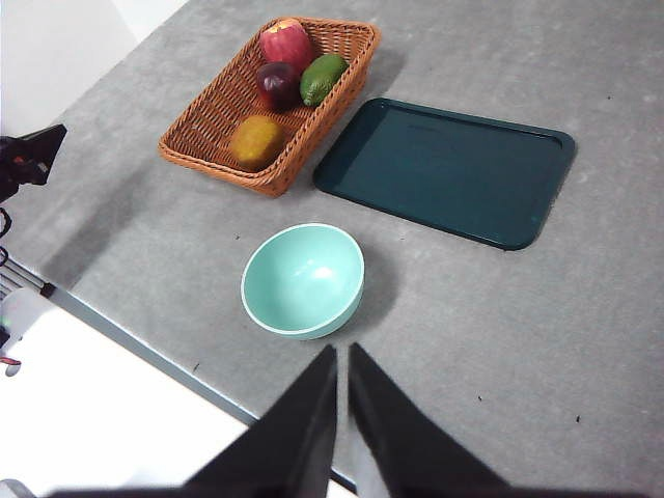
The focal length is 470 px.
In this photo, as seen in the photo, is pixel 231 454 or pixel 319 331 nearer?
pixel 231 454

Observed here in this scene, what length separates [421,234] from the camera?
0.497 metres

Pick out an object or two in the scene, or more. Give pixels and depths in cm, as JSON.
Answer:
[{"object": "green fruit", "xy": [323, 79], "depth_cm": 59.3}, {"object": "desk", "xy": [581, 311], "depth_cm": 41.3}, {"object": "bowl", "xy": [302, 280], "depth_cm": 48.3}, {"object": "dark purple fruit", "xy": [277, 81], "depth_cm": 60.4}, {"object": "wicker basket", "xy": [202, 120], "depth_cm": 62.6}, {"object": "dark teal tray", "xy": [446, 170], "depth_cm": 53.3}]

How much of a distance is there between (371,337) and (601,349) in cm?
19.5

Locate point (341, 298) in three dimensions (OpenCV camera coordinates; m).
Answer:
(0.001, 0.050, 0.464)

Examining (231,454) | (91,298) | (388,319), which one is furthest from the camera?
(91,298)

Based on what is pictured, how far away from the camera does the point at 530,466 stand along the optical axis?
0.357 metres

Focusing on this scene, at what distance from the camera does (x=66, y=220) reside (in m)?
0.645

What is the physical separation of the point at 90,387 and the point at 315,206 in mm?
308

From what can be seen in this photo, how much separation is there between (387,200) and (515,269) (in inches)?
6.19

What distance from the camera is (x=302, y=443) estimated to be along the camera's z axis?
0.251 feet

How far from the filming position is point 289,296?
475 mm

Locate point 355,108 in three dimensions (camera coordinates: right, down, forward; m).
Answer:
(0.020, -0.190, 0.637)

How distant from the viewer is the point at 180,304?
0.521m

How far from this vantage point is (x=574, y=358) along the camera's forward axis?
0.393m

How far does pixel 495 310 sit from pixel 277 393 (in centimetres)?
21.6

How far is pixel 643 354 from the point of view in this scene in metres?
0.382

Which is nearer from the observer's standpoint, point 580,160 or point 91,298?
point 580,160
